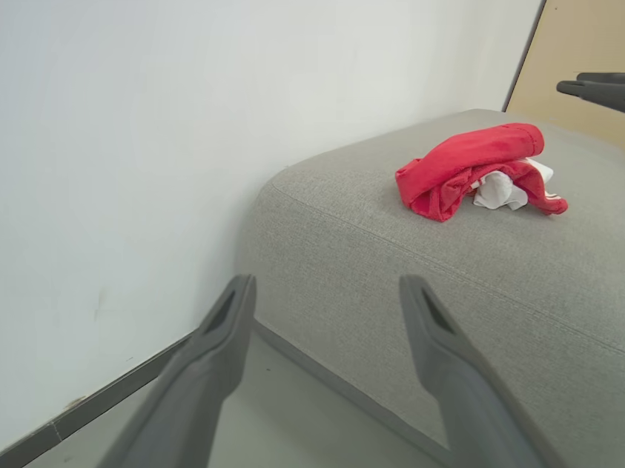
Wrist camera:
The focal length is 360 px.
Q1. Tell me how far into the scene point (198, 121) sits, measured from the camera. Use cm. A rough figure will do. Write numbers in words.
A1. forty-five centimetres

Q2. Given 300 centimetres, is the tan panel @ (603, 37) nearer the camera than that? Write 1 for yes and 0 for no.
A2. 1

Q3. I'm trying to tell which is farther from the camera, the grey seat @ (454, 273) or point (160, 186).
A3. point (160, 186)

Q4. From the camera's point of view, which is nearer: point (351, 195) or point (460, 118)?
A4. point (351, 195)

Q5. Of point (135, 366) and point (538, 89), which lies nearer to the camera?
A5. point (135, 366)

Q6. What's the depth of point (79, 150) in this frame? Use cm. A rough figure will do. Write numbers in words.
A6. thirty-six centimetres

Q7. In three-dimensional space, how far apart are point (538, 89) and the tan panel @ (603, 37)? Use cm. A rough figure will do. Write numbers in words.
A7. twenty-nine centimetres

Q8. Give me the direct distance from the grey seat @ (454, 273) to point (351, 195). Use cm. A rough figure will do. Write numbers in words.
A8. sixteen centimetres

